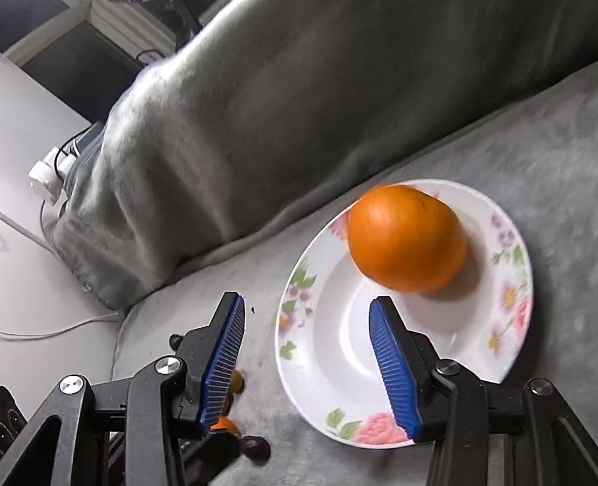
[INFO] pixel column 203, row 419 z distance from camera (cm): 7
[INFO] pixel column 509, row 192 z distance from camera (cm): 20
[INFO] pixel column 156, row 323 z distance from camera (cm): 46
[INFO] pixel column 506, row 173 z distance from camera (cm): 20
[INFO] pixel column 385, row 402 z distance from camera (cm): 18
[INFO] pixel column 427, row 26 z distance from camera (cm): 18
